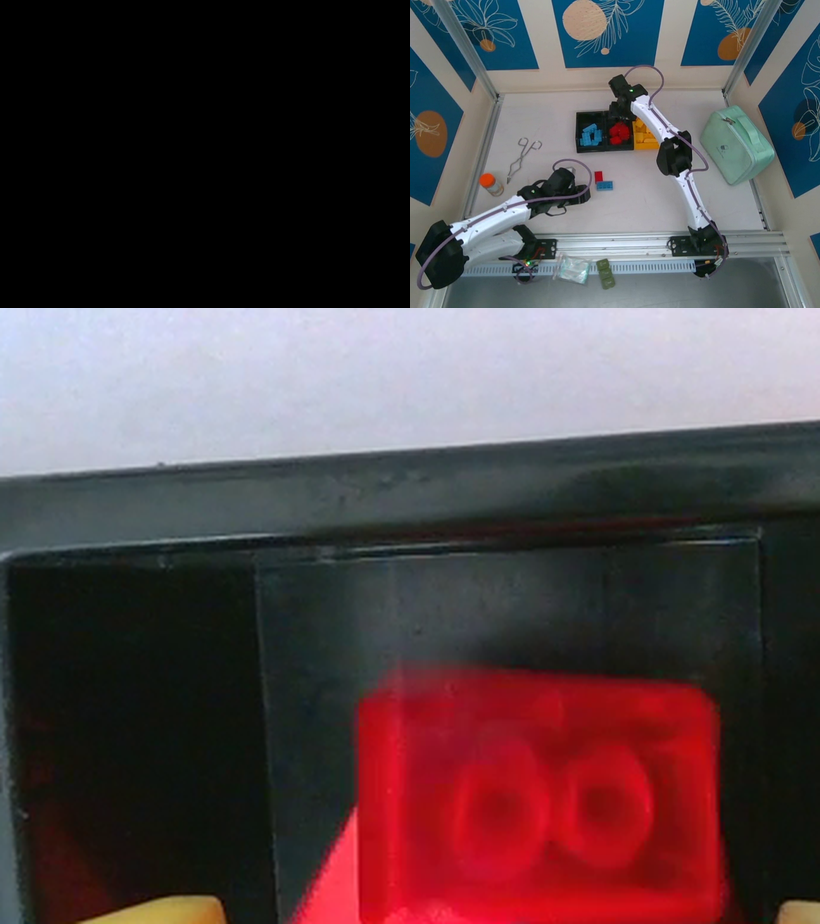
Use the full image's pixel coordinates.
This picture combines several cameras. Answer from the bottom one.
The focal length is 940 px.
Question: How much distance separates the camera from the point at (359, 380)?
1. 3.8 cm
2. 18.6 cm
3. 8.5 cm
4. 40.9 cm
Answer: 2.

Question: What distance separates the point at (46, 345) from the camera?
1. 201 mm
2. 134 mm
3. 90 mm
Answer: 1.

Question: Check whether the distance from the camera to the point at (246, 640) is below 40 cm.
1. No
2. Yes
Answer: 2.

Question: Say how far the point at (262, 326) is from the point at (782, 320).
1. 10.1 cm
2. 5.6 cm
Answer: 1.

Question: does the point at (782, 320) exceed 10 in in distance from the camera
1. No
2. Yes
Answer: 1.

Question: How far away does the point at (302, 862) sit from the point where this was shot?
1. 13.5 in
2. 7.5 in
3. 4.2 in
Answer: 2.

